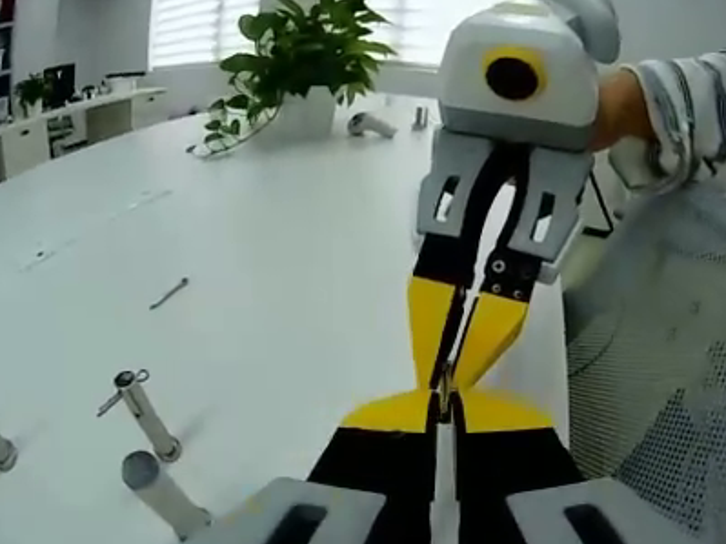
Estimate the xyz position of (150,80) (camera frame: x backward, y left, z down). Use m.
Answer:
(-3.275, 2.375, -1.868)

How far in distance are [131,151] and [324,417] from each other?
0.86 m

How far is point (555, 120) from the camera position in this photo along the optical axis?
144 mm

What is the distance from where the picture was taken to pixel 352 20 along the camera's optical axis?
29.42 inches

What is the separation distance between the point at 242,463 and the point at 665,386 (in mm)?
270

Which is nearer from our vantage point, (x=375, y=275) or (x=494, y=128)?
(x=494, y=128)

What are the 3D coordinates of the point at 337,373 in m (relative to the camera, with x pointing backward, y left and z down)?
(-0.263, 0.019, 0.071)

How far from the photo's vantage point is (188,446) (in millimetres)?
202

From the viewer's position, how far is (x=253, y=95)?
30.06 inches

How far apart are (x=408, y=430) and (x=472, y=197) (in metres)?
0.12

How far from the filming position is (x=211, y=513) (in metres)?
0.17

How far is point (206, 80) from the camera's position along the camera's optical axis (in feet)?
9.74

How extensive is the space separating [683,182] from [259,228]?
0.45 metres

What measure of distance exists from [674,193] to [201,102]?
3681 millimetres

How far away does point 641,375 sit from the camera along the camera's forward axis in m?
0.21

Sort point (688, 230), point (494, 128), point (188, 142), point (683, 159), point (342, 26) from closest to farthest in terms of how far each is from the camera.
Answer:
point (494, 128)
point (683, 159)
point (688, 230)
point (342, 26)
point (188, 142)

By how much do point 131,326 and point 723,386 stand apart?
1.418 ft

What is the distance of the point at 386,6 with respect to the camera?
2.10 meters

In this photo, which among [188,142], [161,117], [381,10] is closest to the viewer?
[188,142]

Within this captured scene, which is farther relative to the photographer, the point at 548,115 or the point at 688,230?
the point at 688,230

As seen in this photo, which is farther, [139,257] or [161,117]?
[161,117]

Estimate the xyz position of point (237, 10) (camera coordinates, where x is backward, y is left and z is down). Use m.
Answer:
(-2.597, 1.189, -2.125)

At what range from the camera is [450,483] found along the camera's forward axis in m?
0.19
